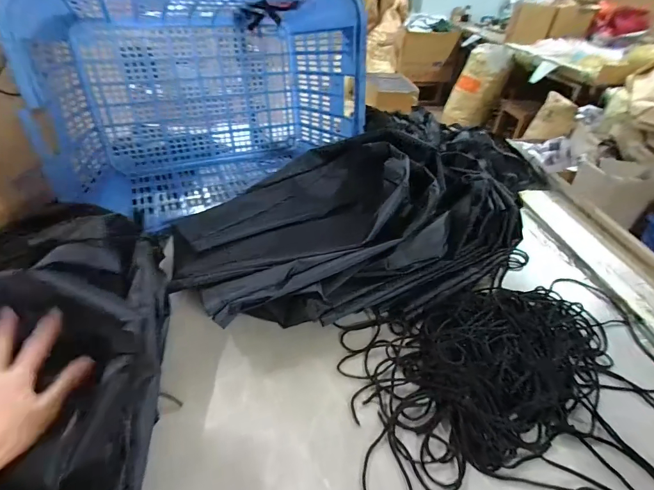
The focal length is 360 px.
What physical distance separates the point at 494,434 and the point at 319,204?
42.5 cm

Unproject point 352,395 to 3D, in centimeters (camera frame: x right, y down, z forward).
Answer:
(3.2, 19.2, 45.4)

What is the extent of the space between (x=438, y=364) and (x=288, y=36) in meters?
0.810

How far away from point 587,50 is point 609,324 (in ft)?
7.699

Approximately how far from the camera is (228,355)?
49.5 cm

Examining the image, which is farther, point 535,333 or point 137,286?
point 535,333

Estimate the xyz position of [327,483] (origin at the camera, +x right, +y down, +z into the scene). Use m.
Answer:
(0.001, 0.255, 0.381)

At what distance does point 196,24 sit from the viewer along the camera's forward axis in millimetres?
787

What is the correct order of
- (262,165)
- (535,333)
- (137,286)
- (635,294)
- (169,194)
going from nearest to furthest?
(137,286) → (535,333) → (635,294) → (169,194) → (262,165)

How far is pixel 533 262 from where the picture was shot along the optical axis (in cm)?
69.7

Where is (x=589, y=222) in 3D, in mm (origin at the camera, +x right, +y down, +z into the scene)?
(555, -48, 754)

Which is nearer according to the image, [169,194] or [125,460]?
[125,460]

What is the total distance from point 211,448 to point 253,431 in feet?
0.156

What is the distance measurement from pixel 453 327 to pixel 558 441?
0.559 feet

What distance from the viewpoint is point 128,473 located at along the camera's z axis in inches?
12.89

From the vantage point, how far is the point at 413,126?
100.7 centimetres

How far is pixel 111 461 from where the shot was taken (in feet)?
1.045

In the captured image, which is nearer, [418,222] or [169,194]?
[418,222]

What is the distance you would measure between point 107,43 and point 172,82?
13.6 centimetres

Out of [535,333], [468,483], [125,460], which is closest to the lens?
[125,460]

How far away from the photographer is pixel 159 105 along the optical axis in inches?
33.00

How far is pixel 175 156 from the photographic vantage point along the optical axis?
89.8cm

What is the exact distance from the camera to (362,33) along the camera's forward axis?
0.688 m
